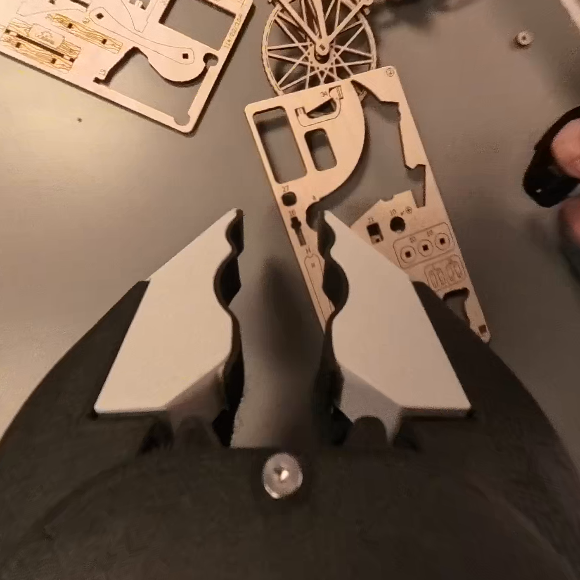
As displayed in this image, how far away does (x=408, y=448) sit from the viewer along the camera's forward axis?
68 mm

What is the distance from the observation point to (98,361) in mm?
74

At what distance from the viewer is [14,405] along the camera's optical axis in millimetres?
158

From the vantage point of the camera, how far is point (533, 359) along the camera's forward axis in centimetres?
20.4

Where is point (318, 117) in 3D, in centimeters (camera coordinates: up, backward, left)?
(9.6, -17.2, -1.6)

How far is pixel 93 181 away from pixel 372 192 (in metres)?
0.15

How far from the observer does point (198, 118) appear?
169mm

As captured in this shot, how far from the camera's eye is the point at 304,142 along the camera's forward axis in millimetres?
171

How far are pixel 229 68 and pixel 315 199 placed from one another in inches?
3.49

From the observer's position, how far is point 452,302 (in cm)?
19.6

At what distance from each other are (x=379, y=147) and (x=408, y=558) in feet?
0.61

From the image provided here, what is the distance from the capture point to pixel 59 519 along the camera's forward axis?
1.97 inches

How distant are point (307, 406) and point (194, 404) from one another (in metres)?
0.12

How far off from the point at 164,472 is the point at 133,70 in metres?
0.19

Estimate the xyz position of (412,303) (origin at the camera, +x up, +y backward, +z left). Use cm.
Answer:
(-0.3, -8.9, -3.2)

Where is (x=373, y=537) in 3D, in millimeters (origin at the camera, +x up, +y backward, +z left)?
(-32, -49, -11)

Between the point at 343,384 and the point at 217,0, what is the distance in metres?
0.21

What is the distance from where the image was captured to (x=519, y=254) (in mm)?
202
